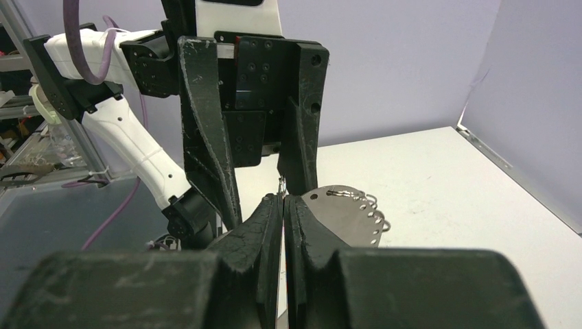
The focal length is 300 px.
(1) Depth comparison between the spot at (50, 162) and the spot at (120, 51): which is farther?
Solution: the spot at (50, 162)
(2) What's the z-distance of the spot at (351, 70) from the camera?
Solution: 746 mm
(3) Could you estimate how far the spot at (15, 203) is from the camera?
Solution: 726 mm
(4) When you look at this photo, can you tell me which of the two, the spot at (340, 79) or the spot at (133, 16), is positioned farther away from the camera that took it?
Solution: the spot at (340, 79)
